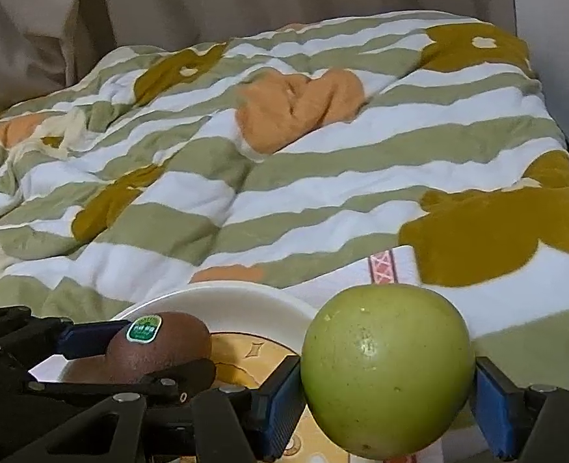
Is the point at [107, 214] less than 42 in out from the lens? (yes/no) Yes.
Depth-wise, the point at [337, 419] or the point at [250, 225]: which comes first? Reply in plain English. That would be the point at [337, 419].
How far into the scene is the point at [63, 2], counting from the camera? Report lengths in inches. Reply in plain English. It's about 42.2 in away.
